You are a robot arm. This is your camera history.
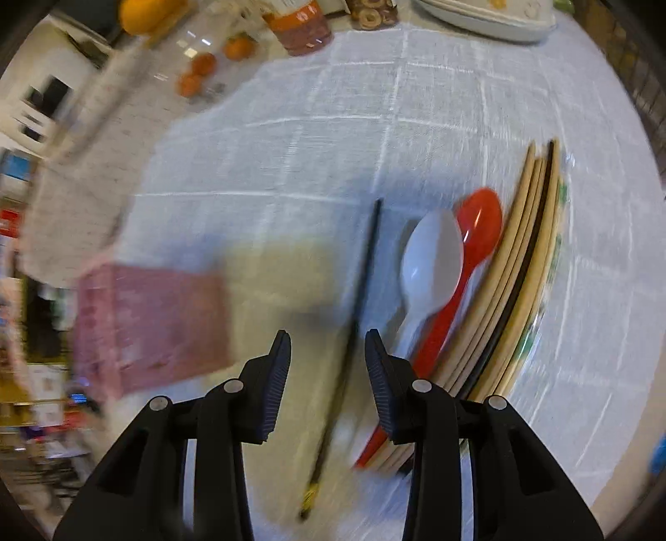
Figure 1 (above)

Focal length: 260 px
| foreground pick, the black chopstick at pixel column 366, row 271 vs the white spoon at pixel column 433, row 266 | the white spoon |
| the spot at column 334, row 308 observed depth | 15.4 centimetres |
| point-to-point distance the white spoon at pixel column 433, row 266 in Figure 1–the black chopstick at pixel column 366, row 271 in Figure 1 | 4.0 centimetres |
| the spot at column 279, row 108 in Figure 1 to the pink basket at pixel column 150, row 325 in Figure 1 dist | 20.4 centimetres |
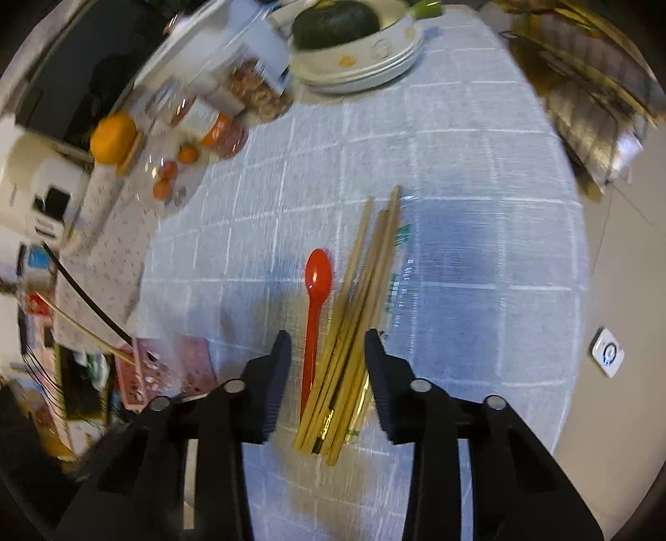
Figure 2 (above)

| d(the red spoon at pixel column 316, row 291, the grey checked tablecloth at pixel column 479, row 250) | 13.7 centimetres |
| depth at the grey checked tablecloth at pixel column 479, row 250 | 17.2 centimetres |
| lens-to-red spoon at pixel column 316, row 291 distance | 21.6 centimetres |
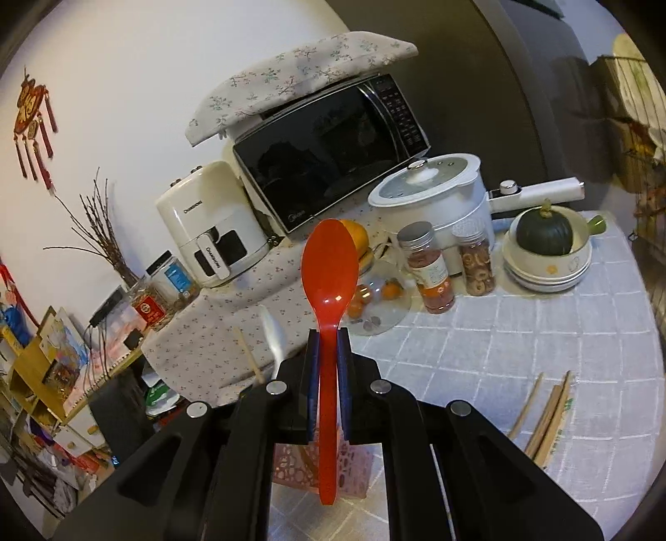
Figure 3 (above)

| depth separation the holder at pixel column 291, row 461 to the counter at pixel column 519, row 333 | 5.9 centimetres |
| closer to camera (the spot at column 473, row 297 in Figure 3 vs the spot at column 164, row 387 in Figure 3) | the spot at column 473, row 297 in Figure 3 |
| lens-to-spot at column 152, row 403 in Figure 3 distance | 65.4 centimetres |
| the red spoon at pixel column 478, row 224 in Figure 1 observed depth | 11.9 centimetres |
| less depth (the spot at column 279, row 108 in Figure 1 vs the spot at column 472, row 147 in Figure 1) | the spot at column 472, row 147 in Figure 1 |
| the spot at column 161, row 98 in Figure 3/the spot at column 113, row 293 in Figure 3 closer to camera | the spot at column 161, row 98 in Figure 3 |
